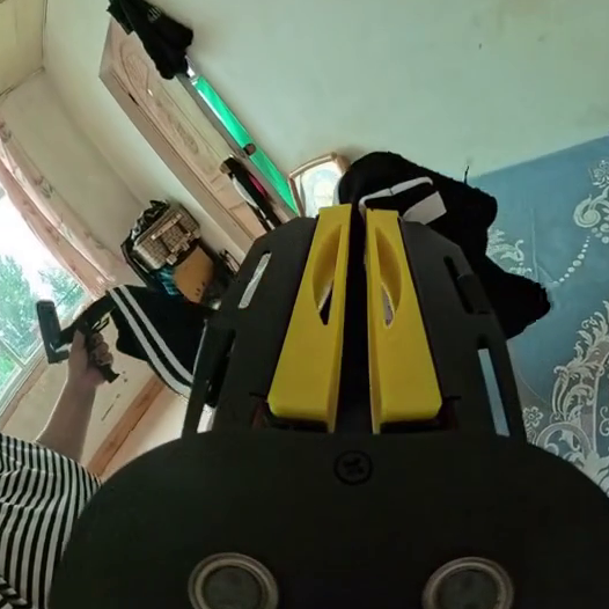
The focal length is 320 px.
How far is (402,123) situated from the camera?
0.888 metres

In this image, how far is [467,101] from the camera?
2.320 feet

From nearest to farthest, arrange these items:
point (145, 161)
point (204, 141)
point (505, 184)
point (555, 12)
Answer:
point (555, 12) → point (505, 184) → point (204, 141) → point (145, 161)

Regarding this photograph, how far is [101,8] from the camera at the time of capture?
1099mm

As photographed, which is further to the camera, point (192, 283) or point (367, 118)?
point (192, 283)

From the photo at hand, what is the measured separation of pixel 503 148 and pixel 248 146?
1.118 m

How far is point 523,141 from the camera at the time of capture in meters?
0.704

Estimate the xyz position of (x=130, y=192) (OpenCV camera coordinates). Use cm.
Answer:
(-166.9, -94.0, 271.4)

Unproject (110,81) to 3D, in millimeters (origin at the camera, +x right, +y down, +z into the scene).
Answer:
(-1403, -1378, 1654)

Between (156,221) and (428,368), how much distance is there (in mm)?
2470

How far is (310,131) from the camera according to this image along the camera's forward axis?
44.33 inches

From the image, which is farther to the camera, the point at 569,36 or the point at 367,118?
the point at 367,118

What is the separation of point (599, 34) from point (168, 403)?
11.719ft

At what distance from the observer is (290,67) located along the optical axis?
0.929 meters

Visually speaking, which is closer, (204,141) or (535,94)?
(535,94)

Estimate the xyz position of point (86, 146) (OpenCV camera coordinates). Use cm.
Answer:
(-209.7, -129.0, 242.5)

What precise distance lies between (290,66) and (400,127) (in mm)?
456

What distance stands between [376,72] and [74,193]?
2832mm

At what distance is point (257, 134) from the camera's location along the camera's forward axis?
130.7cm

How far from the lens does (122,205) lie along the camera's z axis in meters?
2.683

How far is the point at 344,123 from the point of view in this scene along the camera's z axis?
1010mm

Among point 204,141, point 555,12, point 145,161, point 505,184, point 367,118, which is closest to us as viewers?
point 555,12

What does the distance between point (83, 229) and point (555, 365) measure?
3200 millimetres
